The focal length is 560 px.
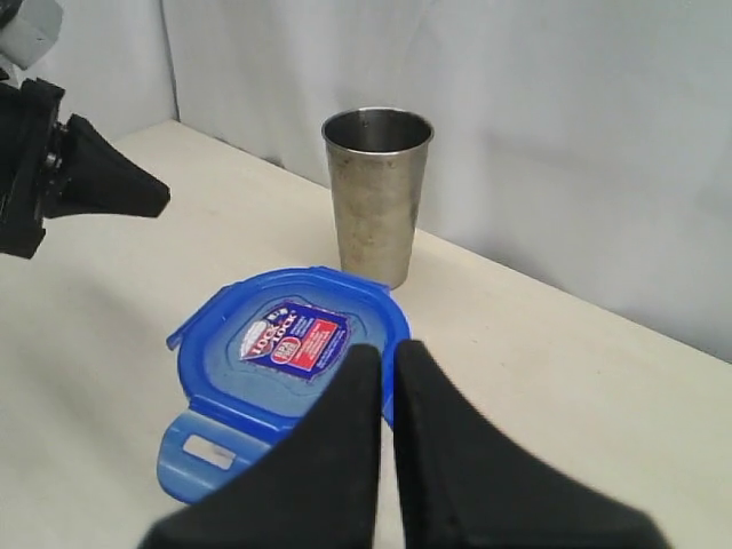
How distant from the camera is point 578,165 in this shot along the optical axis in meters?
0.472

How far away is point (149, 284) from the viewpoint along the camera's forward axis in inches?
20.77

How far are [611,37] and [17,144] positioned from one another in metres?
0.382

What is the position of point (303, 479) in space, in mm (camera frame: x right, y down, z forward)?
(-7, 26, 66)

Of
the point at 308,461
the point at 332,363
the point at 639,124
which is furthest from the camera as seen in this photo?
the point at 639,124

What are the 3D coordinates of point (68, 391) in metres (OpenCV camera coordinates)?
(-0.221, 0.104, 0.425)

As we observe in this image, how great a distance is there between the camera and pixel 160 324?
48.6 centimetres

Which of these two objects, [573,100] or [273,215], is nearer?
[573,100]

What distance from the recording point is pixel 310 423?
82mm

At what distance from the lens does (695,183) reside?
1.373 feet

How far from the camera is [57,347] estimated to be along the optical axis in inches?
18.22

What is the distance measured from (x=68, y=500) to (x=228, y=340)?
0.751ft

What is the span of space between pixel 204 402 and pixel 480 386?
0.946 ft

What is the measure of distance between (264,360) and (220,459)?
4.0 cm

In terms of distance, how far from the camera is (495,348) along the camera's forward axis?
46.8 centimetres

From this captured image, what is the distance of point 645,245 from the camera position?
466 mm

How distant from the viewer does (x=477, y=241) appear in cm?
58.0

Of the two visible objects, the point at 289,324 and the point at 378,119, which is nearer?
the point at 289,324

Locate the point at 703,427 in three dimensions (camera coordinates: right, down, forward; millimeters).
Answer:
(242, 124, 406)

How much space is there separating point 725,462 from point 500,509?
1.364 feet

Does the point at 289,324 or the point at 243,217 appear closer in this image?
the point at 289,324

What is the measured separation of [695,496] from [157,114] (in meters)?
0.756

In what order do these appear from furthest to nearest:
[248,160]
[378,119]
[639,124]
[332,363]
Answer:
[248,160]
[378,119]
[639,124]
[332,363]
